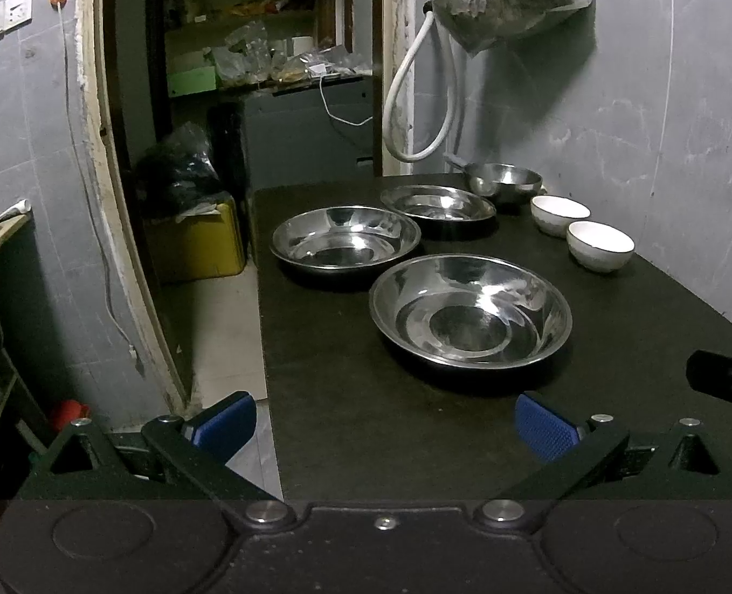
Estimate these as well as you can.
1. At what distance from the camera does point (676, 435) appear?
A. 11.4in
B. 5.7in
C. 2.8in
C.
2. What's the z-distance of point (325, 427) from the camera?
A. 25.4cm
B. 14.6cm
A.
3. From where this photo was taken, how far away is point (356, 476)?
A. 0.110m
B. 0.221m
B.
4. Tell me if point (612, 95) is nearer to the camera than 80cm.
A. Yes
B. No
A.
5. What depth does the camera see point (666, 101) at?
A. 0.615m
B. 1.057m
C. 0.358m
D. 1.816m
C.
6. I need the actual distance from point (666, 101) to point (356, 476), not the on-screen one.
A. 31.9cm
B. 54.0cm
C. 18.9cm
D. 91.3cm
B.
